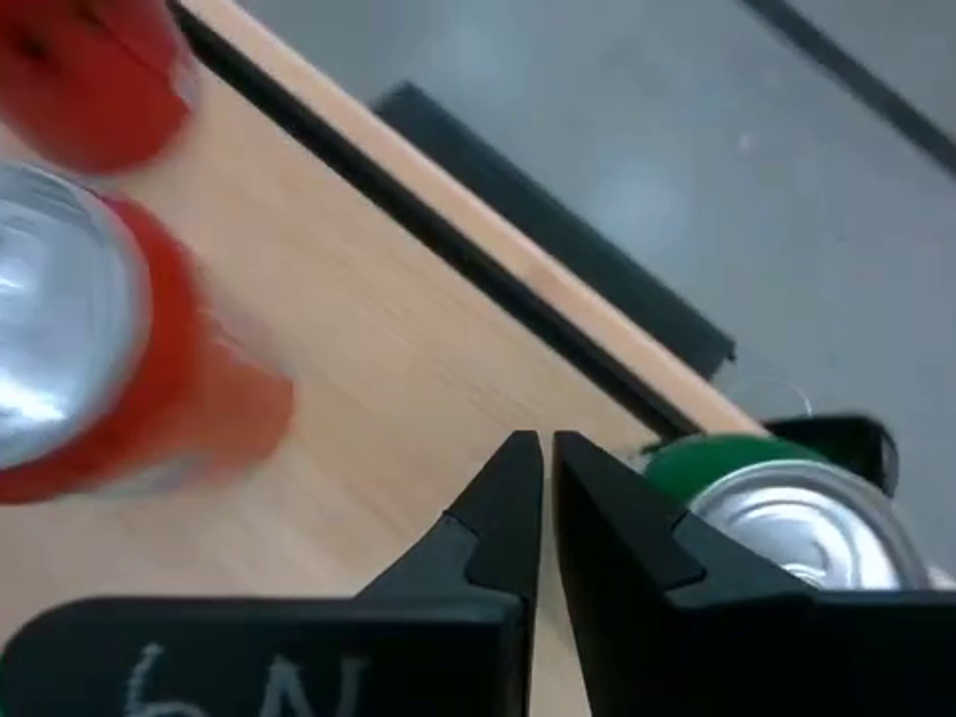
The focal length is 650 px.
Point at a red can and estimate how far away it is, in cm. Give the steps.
Position in the image: (68, 377)
Edges: (77, 186), (77, 492)
Apparent span = 492 - 186 = 306 px
Physical span ≈ 5.3 cm
Depth = focal length * physical span / apparent span = 650 * 5.3 / 306 = 11.3 cm
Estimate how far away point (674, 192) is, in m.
1.216
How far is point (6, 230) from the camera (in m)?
0.109
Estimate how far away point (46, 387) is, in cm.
10.6
